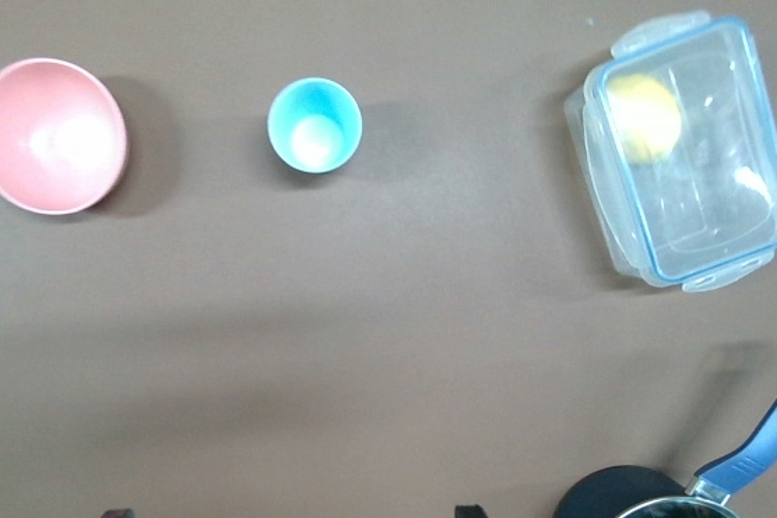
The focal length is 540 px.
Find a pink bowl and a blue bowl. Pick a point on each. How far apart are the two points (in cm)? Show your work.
Pink bowl: pixel (48, 138), depth ≈ 51.5 cm
Blue bowl: pixel (316, 115), depth ≈ 51.7 cm
Gap in the image plane ≈ 25.9 cm
Depth gap = 51.7 − 51.5 = 0.2 cm
Total distance = √(gap in the image plane² + depth gap²) = √(25.9² + 0.2²) = 25.9 cm
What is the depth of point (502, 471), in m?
0.57
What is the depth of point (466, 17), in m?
0.51
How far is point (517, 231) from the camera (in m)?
0.54
